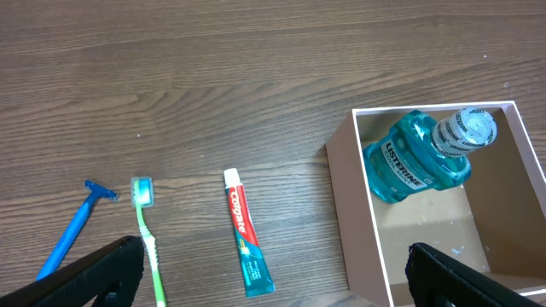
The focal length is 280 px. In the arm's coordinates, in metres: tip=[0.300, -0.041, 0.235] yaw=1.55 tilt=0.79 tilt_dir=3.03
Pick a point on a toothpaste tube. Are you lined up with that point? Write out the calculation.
Toothpaste tube: at (258, 281)
Going straight down, the gripper lands at: (253, 248)
Gap right in the image ≈ 0.007 m
Gap up in the image ≈ -0.034 m
Image right, in the arm's axes = (cos(yaw), sin(yaw)) = (cos(1.55), sin(1.55)) = (0.021, 1.000)
Image up, in the arm's axes = (-sin(yaw), cos(yaw)) = (-1.000, 0.021)
Move = gap right * image right + gap up * image up = 0.007 * (0.021, 1.000) + (-0.034) * (-1.000, 0.021) = (0.034, 0.006) m
Target = tip + move = (0.300, -0.041) + (0.034, 0.006) = (0.334, -0.035) m
Length of the move = sqrt(0.034^2 + 0.006^2) = 0.035 m
Lined up (within 0.02 m)? 0.035 >= 0.02, so no
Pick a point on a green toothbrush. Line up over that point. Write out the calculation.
Green toothbrush: at (141, 182)
Going straight down, the gripper lands at: (253, 248)
Gap right in the image ≈ -0.135 m
Gap up in the image ≈ 0.072 m
Image right, in the arm's axes = (cos(yaw), sin(yaw)) = (cos(1.55), sin(1.55)) = (0.021, 1.000)
Image up, in the arm's axes = (-sin(yaw), cos(yaw)) = (-1.000, 0.021)
Move = gap right * image right + gap up * image up = -0.135 * (0.021, 1.000) + 0.072 * (-1.000, 0.021) = (-0.075, -0.133) m
Target = tip + move = (0.300, -0.041) + (-0.075, -0.133) = (0.225, -0.174) m
Length of the move = sqrt((-0.075)^2 + (-0.133)^2) = 0.153 m
Lined up before the move (within 0.02 m)? 0.153 >= 0.02, so no
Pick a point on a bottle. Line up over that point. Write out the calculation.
Bottle: at (415, 161)
Going straight down, the gripper lands at: (253, 248)
Gap right in the image ≈ 0.140 m
Gap up in the image ≈ 0.076 m
Image right, in the arm's axes = (cos(yaw), sin(yaw)) = (cos(1.55), sin(1.55)) = (0.021, 1.000)
Image up, in the arm's axes = (-sin(yaw), cos(yaw)) = (-1.000, 0.021)
Move = gap right * image right + gap up * image up = 0.140 * (0.021, 1.000) + 0.076 * (-1.000, 0.021) = (-0.073, 0.142) m
Target = tip + move = (0.300, -0.041) + (-0.073, 0.142) = (0.227, 0.101) m
Length of the move = sqrt((-0.073)^2 + 0.142^2) = 0.160 m
Lined up before the move (within 0.02 m)? 0.160 >= 0.02, so no
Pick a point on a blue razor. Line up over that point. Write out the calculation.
Blue razor: at (101, 192)
Going straight down, the gripper lands at: (253, 248)
Gap right in the image ≈ -0.179 m
Gap up in the image ≈ 0.061 m
Image right, in the arm's axes = (cos(yaw), sin(yaw)) = (cos(1.55), sin(1.55)) = (0.021, 1.000)
Image up, in the arm's axes = (-sin(yaw), cos(yaw)) = (-1.000, 0.021)
Move = gap right * image right + gap up * image up = -0.179 * (0.021, 1.000) + 0.061 * (-1.000, 0.021) = (-0.065, -0.178) m
Target = tip + move = (0.300, -0.041) + (-0.065, -0.178) = (0.235, -0.219) m
Length of the move = sqrt((-0.065)^2 + (-0.178)^2) = 0.189 m
Lined up before the move (within 0.02 m)? 0.189 >= 0.02, so no
